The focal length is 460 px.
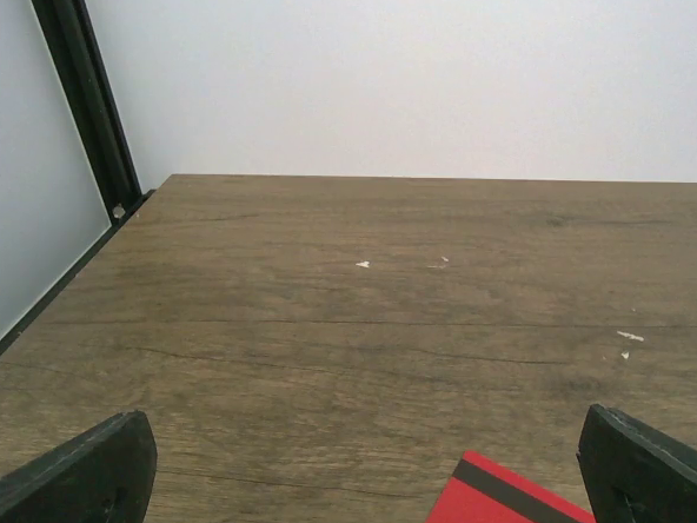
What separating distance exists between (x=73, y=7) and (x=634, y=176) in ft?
1.816

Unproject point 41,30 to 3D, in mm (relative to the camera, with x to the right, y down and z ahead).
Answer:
(-262, -198, 404)

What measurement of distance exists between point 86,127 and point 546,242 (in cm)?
43.6

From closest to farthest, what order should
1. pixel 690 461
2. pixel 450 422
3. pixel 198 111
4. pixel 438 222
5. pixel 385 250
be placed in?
pixel 690 461
pixel 450 422
pixel 385 250
pixel 438 222
pixel 198 111

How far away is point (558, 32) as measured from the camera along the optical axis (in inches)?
15.93

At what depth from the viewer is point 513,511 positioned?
7.53 inches

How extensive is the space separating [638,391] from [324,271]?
214mm

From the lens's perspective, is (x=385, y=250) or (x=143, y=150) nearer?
(x=385, y=250)

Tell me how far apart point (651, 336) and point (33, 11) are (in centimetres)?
53.2

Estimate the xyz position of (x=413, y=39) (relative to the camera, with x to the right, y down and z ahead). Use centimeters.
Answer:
(5.9, -20.0, 41.7)

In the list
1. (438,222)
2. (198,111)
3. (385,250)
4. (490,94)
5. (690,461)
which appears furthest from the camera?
(198,111)

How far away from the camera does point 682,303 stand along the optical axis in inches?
11.93

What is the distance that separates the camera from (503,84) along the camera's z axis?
0.432m

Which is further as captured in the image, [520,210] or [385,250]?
[520,210]

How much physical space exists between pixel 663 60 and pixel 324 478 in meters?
0.458

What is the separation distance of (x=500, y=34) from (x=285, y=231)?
26.0 centimetres

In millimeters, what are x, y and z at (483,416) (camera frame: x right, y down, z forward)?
(69, 80, 233)

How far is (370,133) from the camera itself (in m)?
0.466

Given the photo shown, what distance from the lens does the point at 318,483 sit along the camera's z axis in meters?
0.206

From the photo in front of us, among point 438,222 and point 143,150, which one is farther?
point 143,150

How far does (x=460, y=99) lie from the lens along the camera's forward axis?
442 mm

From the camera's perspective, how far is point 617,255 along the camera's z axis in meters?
0.356

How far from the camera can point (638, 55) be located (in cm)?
41.0
